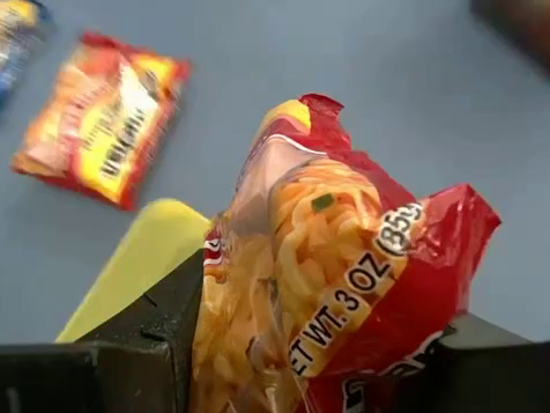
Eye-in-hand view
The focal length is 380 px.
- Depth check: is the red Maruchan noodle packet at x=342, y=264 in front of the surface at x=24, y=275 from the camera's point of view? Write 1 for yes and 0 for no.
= 1
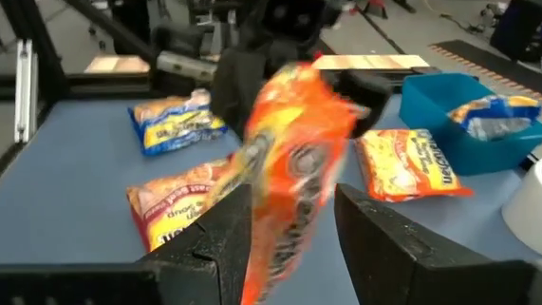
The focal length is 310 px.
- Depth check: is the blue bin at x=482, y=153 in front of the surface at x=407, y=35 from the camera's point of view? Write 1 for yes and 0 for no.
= 1
